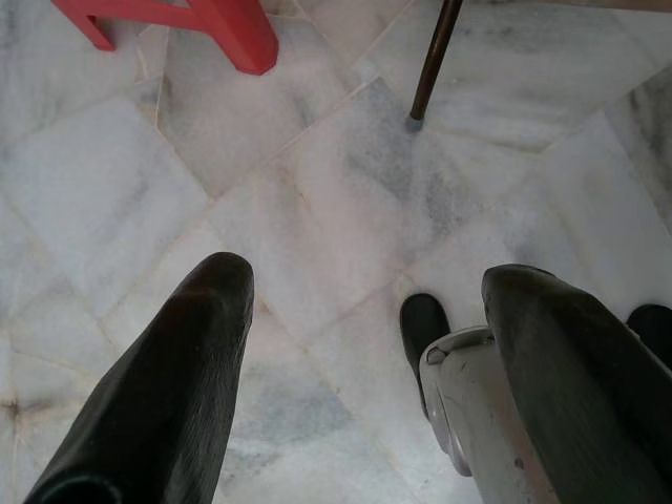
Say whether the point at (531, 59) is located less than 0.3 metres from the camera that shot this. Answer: No.
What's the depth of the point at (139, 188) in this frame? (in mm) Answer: 705
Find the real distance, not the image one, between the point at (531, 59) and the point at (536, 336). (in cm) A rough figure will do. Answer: 68
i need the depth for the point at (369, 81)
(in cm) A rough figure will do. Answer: 66
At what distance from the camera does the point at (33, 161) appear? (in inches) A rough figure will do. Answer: 29
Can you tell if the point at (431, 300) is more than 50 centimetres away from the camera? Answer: Yes.
